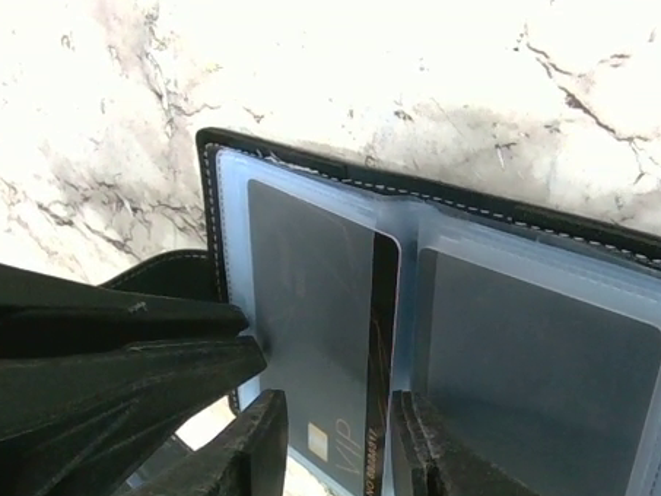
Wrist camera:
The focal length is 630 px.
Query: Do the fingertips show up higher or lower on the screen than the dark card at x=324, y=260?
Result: lower
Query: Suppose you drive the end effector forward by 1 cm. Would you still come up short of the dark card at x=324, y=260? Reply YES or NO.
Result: YES
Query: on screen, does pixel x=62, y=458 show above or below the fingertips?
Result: below
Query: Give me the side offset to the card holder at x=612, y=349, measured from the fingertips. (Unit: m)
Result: right 0.05
